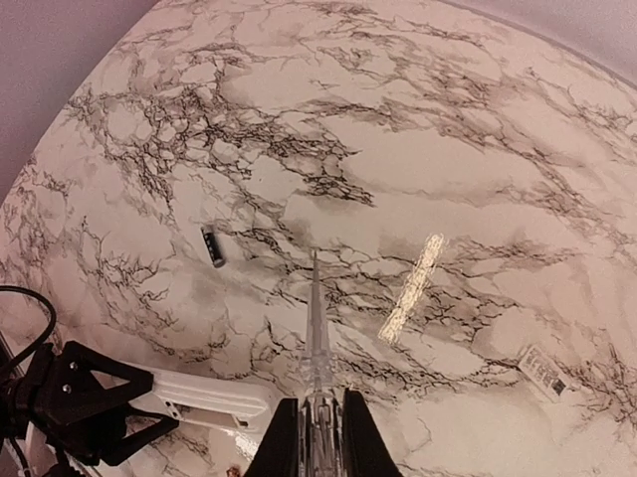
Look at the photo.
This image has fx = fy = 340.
deeper object, the small white sticker located at (545,370) vs the table located at (448,119)	The table.
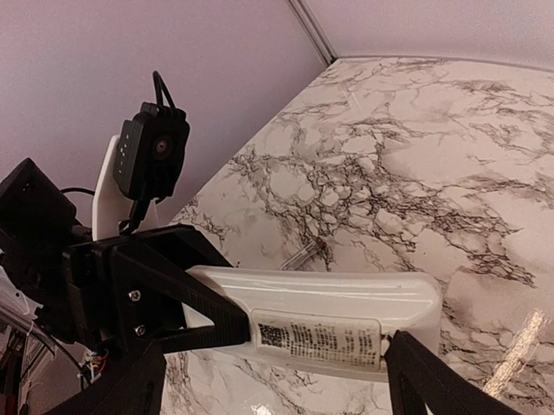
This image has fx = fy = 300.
deeper object, the remote located at (346,298) vs the marble table located at (415,147)	The marble table.
